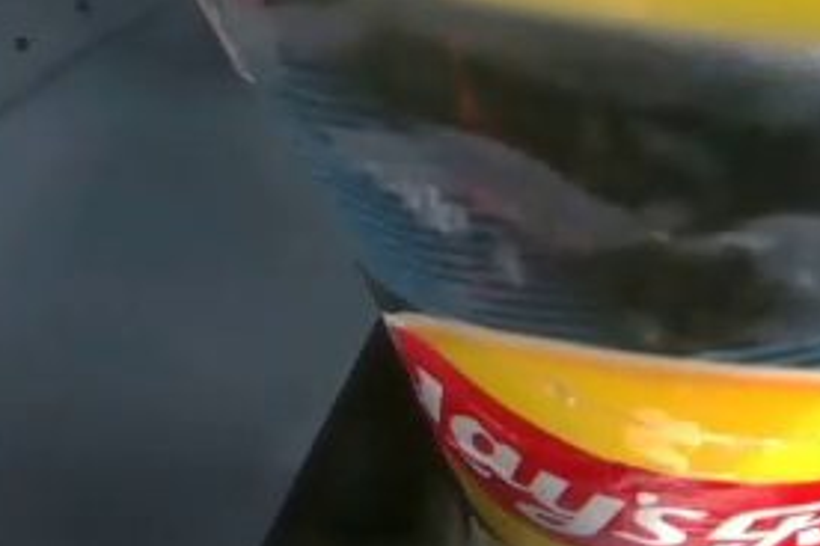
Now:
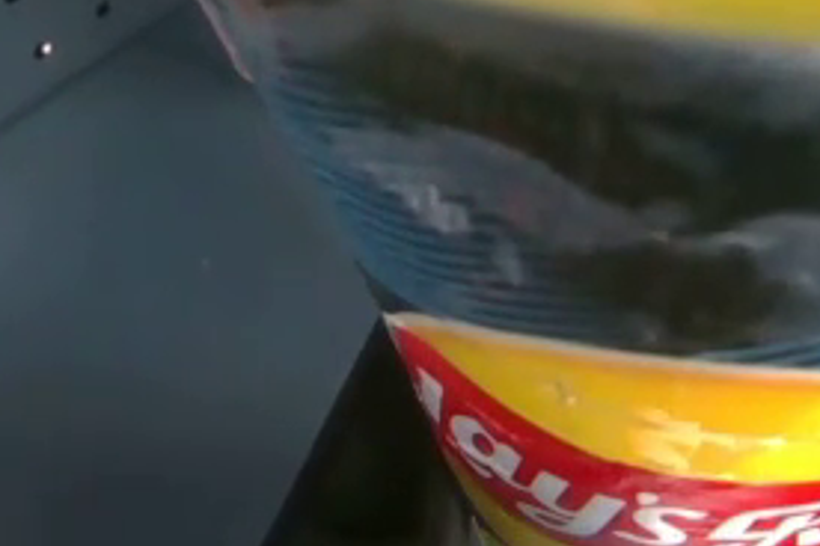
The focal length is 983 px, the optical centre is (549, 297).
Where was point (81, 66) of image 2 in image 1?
[61, 61]
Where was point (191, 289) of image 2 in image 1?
[172, 278]
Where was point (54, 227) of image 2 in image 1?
[36, 218]
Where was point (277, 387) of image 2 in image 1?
[257, 373]
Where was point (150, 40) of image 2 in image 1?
[131, 34]
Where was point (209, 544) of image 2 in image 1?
[189, 528]
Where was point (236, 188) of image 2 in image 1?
[216, 179]
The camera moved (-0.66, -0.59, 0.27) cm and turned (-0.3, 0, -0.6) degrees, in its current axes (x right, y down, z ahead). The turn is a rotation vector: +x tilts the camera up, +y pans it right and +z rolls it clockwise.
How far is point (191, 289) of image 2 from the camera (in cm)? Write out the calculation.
In image 1: (172, 278)
Lens distortion: small
With the camera's turn undone = (172, 278) rotated by (0.3, 0, 0.6) degrees = (172, 269)
Shift in y = 269 - 289 = -20 px
Pixels from centre = 269 - 297 = -28 px
Depth = (focal length × move down - pixels from centre × move ahead) / shift = (983 × (-0.59) - (-28) × 0.27) / (-20) = (-579.97 - (-7.56)) / (-20) = -572.41 / (-20) = 28.6 cm
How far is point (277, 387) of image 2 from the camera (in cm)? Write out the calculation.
In image 1: (257, 373)
Lens distortion: small
With the camera's turn undone = (257, 373) rotated by (0.3, 0, 0.6) degrees = (256, 365)
Shift in y = 365 - 387 = -22 px
Pixels from centre = 365 - 297 = 68 px
Depth = (focal length × move down - pixels from centre × move ahead) / shift = (983 × (-0.59) - 68 × 0.27) / (-22) = (-579.97 - 18.36) / (-22) = -598.33 / (-22) = 27.2 cm
